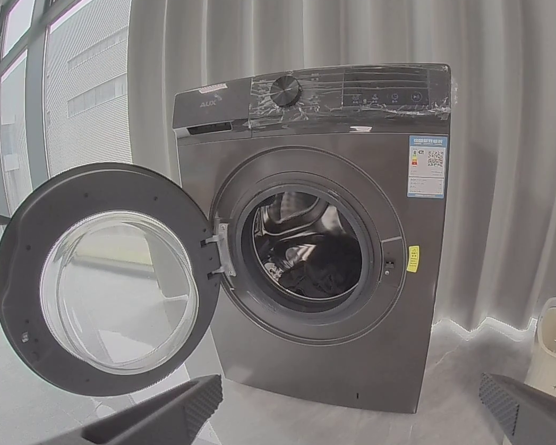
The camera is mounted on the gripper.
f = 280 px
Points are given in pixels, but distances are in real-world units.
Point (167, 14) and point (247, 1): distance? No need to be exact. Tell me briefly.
Close to 14 inches.
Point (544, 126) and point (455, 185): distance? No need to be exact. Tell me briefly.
Close to 15 inches.
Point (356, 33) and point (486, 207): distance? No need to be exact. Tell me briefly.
Close to 29 inches.
